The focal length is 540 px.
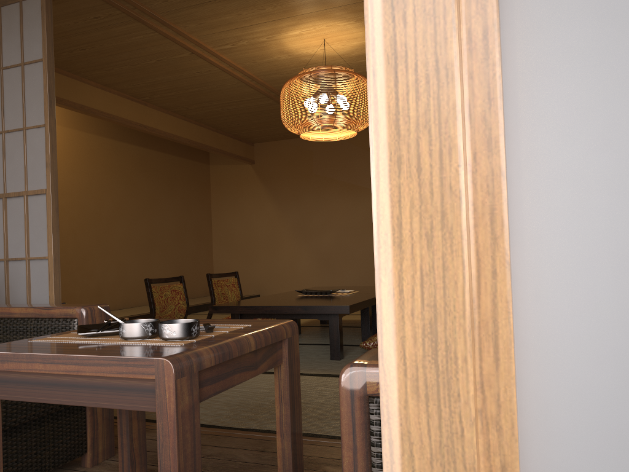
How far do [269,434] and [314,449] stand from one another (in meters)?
0.25

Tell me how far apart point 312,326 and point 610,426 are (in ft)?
8.66

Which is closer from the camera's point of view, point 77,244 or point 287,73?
point 287,73

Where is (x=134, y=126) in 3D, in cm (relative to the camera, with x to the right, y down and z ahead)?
(-199, -133, 602)

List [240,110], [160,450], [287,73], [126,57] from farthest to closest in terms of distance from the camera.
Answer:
[240,110] > [287,73] > [126,57] > [160,450]

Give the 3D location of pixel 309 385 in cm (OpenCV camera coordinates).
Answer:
(-3, 72, 282)

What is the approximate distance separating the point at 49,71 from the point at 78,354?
1867mm

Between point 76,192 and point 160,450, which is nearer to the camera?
point 160,450

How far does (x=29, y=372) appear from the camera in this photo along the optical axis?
1.04 metres

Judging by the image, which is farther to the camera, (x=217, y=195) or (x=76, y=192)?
(x=217, y=195)

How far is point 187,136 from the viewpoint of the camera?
6.97 m

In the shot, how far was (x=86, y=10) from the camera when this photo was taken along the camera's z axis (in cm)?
394

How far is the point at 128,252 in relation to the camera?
7.05m

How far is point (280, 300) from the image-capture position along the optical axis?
3.94 meters

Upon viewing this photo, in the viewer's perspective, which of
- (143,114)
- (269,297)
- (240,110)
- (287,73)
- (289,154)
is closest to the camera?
(269,297)

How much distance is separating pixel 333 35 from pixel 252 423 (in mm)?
3431

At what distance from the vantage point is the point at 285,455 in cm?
136

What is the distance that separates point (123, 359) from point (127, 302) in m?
6.41

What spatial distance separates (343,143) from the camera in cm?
815

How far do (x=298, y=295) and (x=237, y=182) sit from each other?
15.9 feet

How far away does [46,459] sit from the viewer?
1.63m

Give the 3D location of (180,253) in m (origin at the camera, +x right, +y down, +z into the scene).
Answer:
(-2.00, 0.10, 8.12)

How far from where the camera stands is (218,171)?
29.3ft
